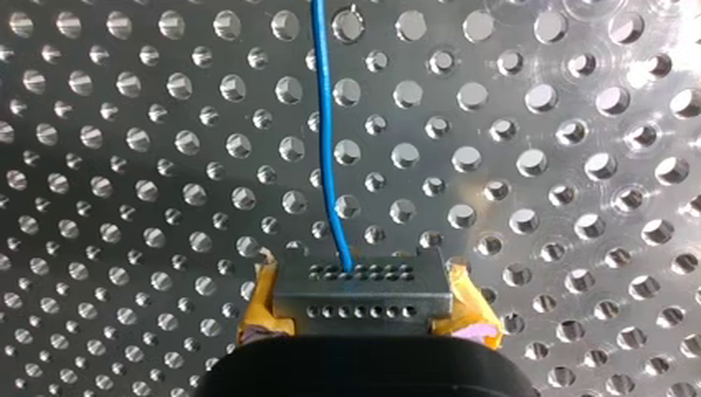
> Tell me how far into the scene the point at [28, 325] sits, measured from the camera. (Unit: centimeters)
23.6 centimeters.
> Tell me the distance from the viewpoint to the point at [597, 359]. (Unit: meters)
0.178 meters.
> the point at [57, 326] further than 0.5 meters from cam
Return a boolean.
False
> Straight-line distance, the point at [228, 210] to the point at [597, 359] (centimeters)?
14.5 centimeters.
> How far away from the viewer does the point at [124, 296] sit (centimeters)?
21.6 centimeters.
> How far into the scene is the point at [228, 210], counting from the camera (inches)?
7.4 inches.
